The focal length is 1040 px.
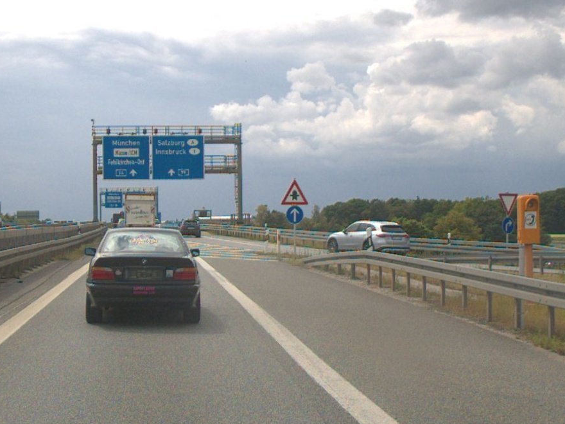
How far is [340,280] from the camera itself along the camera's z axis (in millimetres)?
26171

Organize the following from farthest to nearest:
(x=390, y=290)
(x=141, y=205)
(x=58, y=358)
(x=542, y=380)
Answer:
(x=141, y=205) → (x=390, y=290) → (x=58, y=358) → (x=542, y=380)

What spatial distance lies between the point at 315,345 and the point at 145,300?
241 centimetres

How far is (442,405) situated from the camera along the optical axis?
8.74 m

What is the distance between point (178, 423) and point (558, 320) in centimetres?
807

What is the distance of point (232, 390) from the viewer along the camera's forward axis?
362 inches

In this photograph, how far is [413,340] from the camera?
13458 millimetres

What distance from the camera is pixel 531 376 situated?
34.9 ft

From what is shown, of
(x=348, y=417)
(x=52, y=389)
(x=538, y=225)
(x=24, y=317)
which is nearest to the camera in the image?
(x=348, y=417)

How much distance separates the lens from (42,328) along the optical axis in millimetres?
13881

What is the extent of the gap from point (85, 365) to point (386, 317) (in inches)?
271

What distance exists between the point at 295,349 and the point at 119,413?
14.9ft

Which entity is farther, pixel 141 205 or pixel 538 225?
pixel 141 205

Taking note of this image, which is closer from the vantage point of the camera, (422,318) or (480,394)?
(480,394)

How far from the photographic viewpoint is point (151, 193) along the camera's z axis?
241ft

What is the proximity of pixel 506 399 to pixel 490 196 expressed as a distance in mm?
41867

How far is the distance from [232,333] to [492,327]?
13.8 ft

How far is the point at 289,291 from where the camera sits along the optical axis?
21402 millimetres

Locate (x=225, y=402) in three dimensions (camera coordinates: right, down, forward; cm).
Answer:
(-48, 151, 864)

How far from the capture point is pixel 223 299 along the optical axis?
63.6 ft

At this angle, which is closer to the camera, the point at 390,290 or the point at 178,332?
the point at 178,332

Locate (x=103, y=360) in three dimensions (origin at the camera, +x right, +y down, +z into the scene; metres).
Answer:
(-1.89, 1.50, 10.85)

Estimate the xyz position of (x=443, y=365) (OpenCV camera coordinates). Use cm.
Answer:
(169, 155, 1116)
